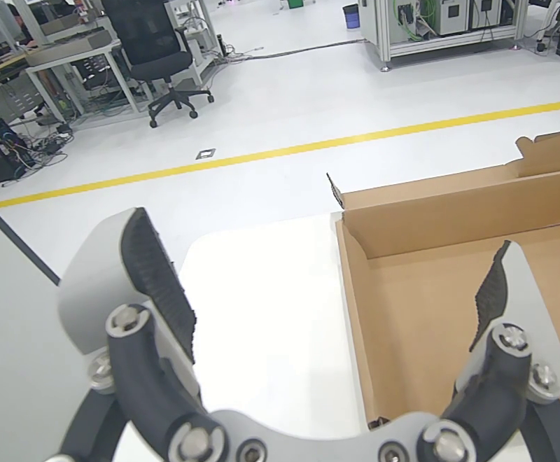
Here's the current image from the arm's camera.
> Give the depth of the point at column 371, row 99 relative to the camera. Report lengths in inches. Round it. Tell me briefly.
The point at column 371, row 99 sits 98 inches from the camera.
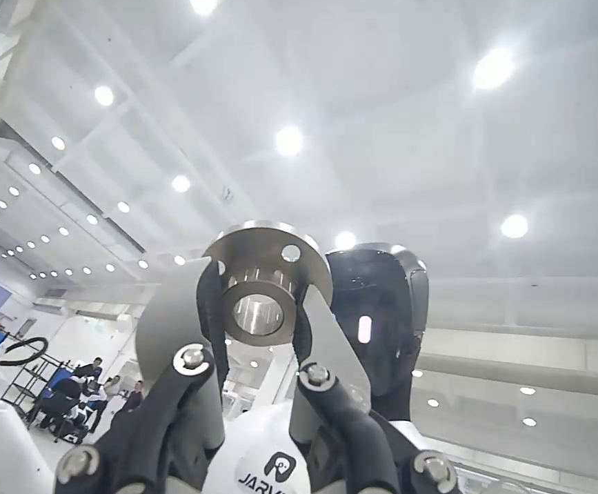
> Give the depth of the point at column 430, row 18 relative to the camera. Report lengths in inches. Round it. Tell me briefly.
The point at column 430, row 18 sits 114 inches from the camera.
